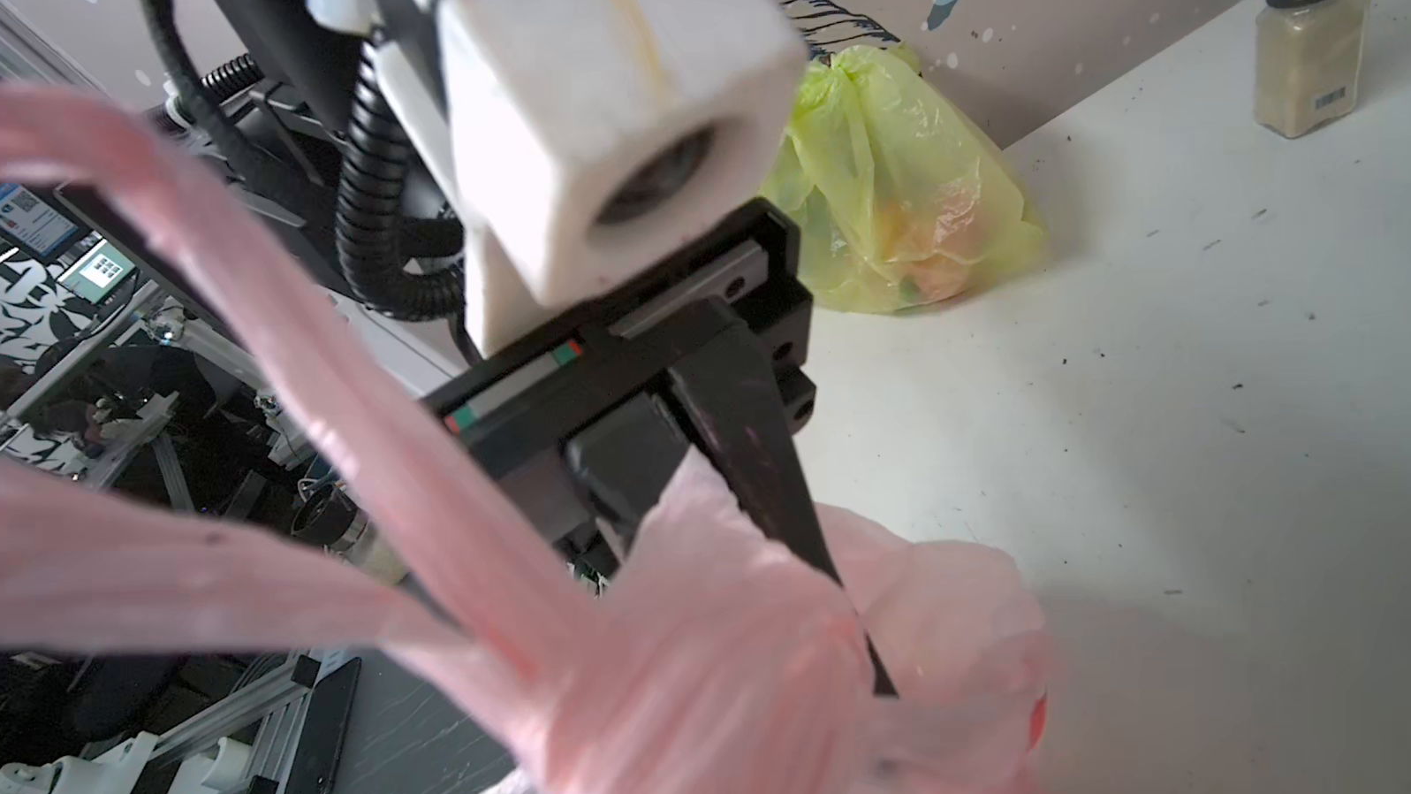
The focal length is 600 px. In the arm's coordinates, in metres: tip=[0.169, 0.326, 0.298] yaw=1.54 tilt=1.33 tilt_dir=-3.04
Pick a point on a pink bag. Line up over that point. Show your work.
Pink bag: pixel (741, 783)
Spot straight below the gripper: below the image
Gap right in the image ≈ 0.016 m
Gap up in the image ≈ -0.014 m (as if seen from straight overhead; perspective puts the point's pixel above the landing spot)
Image right, in the arm's axes = (cos(yaw), sin(yaw)) = (cos(1.54), sin(1.54)) = (0.031, 1.000)
Image up, in the arm's axes = (-sin(yaw), cos(yaw)) = (-1.000, 0.031)
Move = gap right × image right + gap up × image up = 0.016 × (0.031, 1.000) + (-0.014) × (-1.000, 0.031) = (0.014, 0.016) m
New position = tip + move = (0.169, 0.326) + (0.014, 0.016) = (0.183, 0.342) m
Distance to move = √(0.014² + 0.016²) = 0.021 m
Lined up before the move (within 0.02 m)? 0.021 ≥ 0.02, so no
